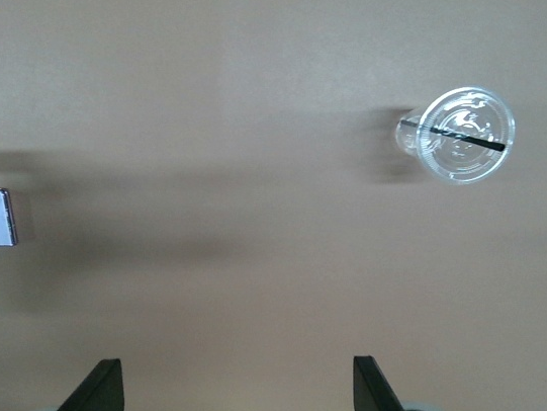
Of the two, point x=368, y=27 and point x=510, y=341, which one is farther back? Answer in a sentence.

For point x=368, y=27 versus point x=510, y=341, the deeper object is point x=510, y=341.

Tell me the distance between point x=368, y=27 and point x=472, y=191. Report lengths in cm. Answer in a sentence.

The distance of point x=368, y=27 from point x=472, y=191 is about 26.6 cm.

Point x=39, y=332 is how far from the camera? Report lengths in cm. Answer in a sentence.

The camera is separated from point x=39, y=332 by 61.2 cm.

Report the depth value at point x=126, y=114. Report lengths in cm. Answer in a sentence.

The depth of point x=126, y=114 is 54.0 cm.

